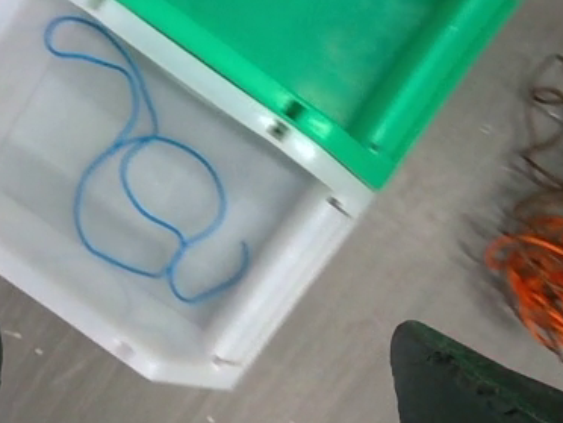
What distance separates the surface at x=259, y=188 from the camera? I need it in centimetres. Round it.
34 centimetres
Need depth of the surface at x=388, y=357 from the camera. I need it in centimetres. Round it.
36 centimetres
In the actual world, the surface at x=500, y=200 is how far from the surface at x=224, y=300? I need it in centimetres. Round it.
15 centimetres
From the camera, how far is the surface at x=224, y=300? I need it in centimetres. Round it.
34 centimetres
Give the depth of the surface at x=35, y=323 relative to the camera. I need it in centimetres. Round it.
34 centimetres
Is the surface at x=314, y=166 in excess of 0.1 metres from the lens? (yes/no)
yes
